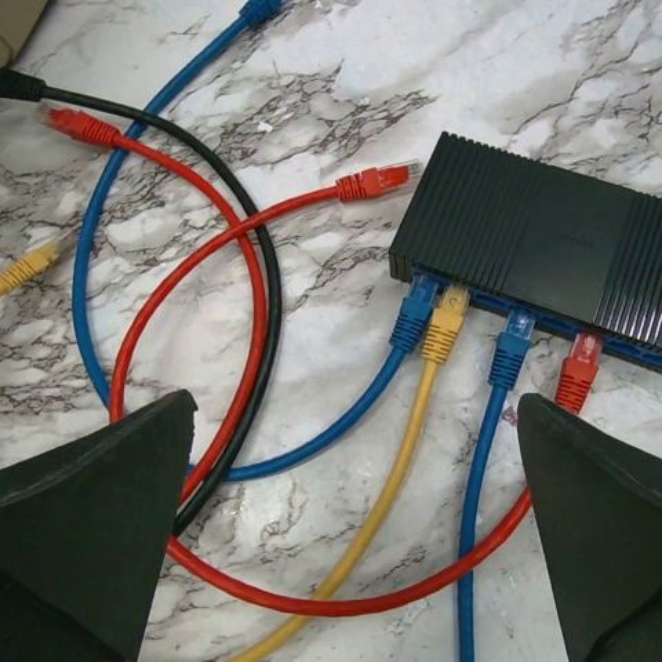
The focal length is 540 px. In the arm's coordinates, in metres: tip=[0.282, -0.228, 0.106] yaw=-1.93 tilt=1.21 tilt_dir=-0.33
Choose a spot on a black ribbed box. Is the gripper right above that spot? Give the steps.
Black ribbed box: at (643, 269)
Where the gripper would land: (381, 449)
Offset right in the picture ≈ 0.110 m
Offset up in the picture ≈ 0.067 m
Picture right, in the arm's axes = (cos(yaw), sin(yaw)) = (cos(-1.93), sin(-1.93)) = (-0.352, -0.936)
Picture up, in the arm's axes = (-sin(yaw), cos(yaw)) = (0.936, -0.352)
Move = offset right × picture right + offset up × picture up = 0.110 × (-0.352, -0.936) + 0.067 × (0.936, -0.352) = (0.024, -0.127) m
New position = tip + move = (0.282, -0.228) + (0.024, -0.127) = (0.306, -0.355) m
Distance to move = √(0.024² + (-0.127)²) = 0.129 m
Lined up (within 0.02 m)? 0.129 ≥ 0.02, so no
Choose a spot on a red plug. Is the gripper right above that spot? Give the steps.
Red plug: at (578, 373)
Where the gripper would land: (381, 449)
Offset right in the picture ≈ 0.082 m
Offset up in the picture ≈ 0.027 m
Picture right, in the arm's axes = (cos(yaw), sin(yaw)) = (cos(-1.93), sin(-1.93)) = (-0.352, -0.936)
Picture up, in the arm's axes = (-sin(yaw), cos(yaw)) = (0.936, -0.352)
Move = offset right × picture right + offset up × picture up = 0.082 × (-0.352, -0.936) + 0.027 × (0.936, -0.352) = (-0.004, -0.086) m
New position = tip + move = (0.282, -0.228) + (-0.004, -0.086) = (0.278, -0.314) m
Distance to move = √((-0.004)² + (-0.086)²) = 0.086 m
Lined up (within 0.02 m)? 0.086 ≥ 0.02, so no
